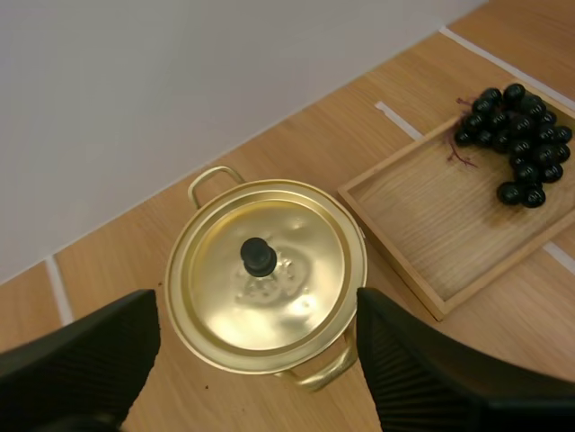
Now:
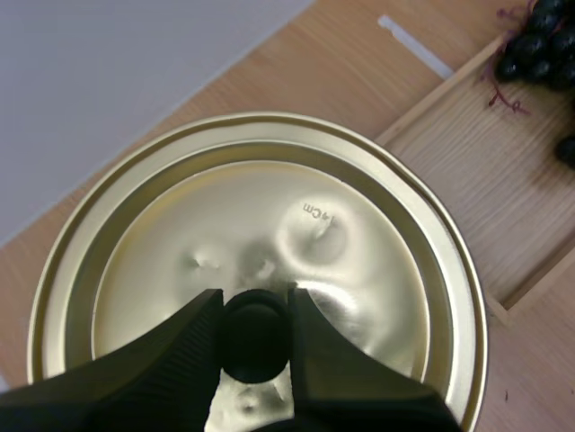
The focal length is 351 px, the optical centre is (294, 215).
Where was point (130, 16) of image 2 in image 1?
[210, 97]
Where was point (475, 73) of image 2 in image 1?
[439, 138]
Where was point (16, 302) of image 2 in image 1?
[96, 267]
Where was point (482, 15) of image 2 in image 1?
[452, 104]
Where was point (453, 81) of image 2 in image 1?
[420, 142]
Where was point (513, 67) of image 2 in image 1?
[465, 135]
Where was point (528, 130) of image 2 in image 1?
[478, 179]
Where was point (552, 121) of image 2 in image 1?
[498, 175]
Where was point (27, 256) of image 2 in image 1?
[110, 237]
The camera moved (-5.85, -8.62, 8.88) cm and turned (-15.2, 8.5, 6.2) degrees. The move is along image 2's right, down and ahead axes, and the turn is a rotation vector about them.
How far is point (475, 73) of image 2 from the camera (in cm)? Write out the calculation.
In image 1: (439, 138)
Lens distortion: small
With the camera's turn undone = (439, 138) rotated by (15.2, -8.5, -6.2) degrees = (378, 25)
Parallax in x = 378 − 475 = -97 px
Pixels from centre = 378 − 294 = 84 px
Depth = (focal length × move right − pixels from centre × move ahead) ÷ parallax = (351 × (-5.85) − 84 × 8.88) ÷ (-97) = (-2053.35 − 745.92) ÷ (-97) = -2799.27 ÷ (-97) = 28.9 cm
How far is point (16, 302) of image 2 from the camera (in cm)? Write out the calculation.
In image 1: (96, 267)
Lens distortion: small
With the camera's turn undone = (96, 267) rotated by (15.2, -8.5, -6.2) degrees = (26, 200)
Parallax in y = 200 − 302 = -102 px
Pixels from centre = 200 − 215 = -15 px
Depth = (focal length × move down − pixels from centre × move ahead) ÷ parallax = (351 × (-8.62) − (-15) × 8.88) ÷ (-102) = (-3025.62 − (-133.2)) ÷ (-102) = -2892.42 ÷ (-102) = 28.4 cm
